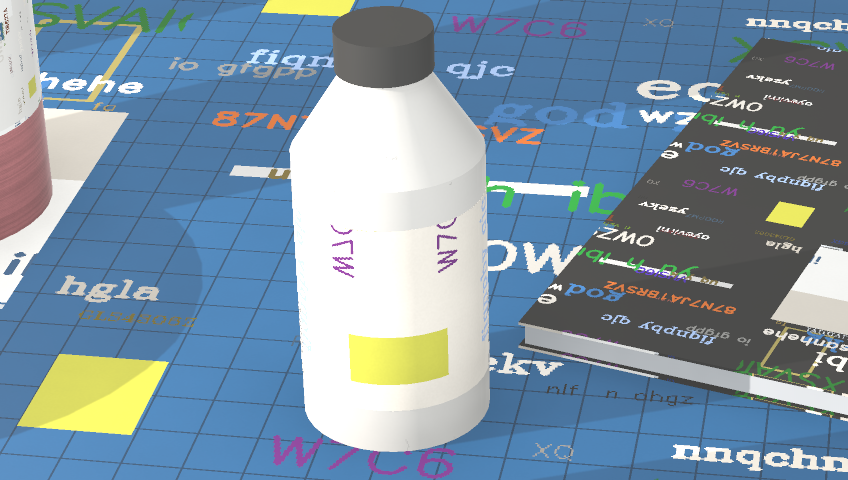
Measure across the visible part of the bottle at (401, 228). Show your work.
Real size ≈ 5.8 cm
Edge pixels: (294, 231), (486, 226)
Size in the image = sqrt((486 - 294)^2 + (231 - 226)^2) = 192 px
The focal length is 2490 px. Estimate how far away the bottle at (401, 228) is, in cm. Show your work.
Distance from the camera = focal length * real size / size in the image = 2490 * 5.8 / 192 = 75.2 cm
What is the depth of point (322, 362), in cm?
76.6
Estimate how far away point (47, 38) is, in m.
1.052
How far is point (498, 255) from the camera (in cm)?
87.7
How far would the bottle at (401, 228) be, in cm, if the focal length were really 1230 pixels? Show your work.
Distance from the camera = focal length * real size / size in the image = 1230 * 5.8 / 192 = 37.2 cm
